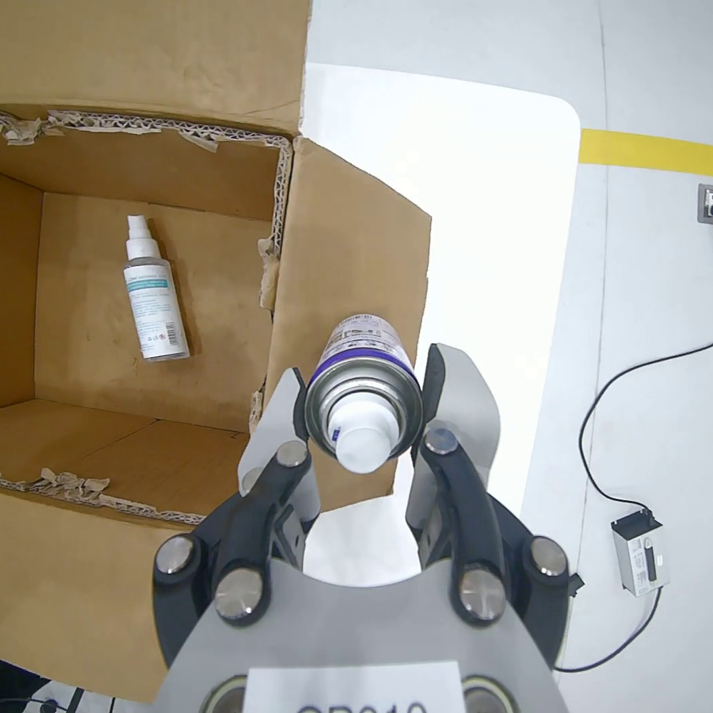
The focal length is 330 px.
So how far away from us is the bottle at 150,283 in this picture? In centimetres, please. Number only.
30.2
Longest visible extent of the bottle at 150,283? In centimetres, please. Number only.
13.6
